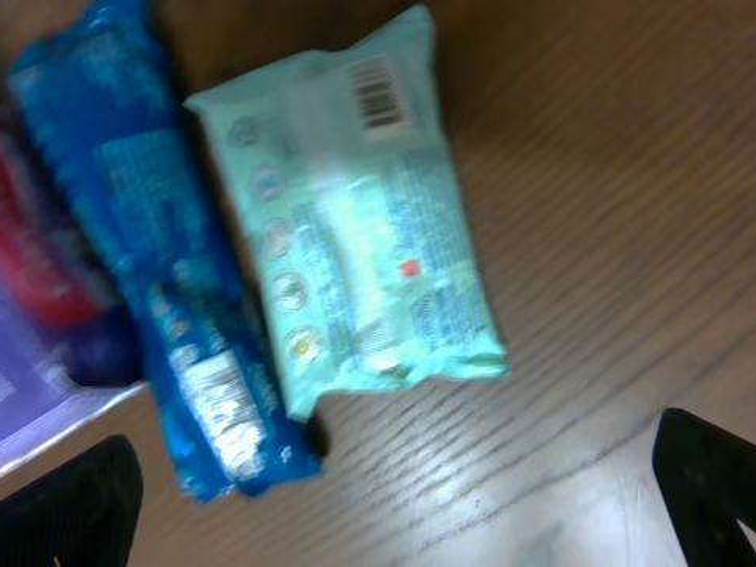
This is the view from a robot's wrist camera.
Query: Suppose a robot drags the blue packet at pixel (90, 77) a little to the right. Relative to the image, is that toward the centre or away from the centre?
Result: toward the centre
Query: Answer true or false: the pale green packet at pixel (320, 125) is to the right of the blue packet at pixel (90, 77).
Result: true
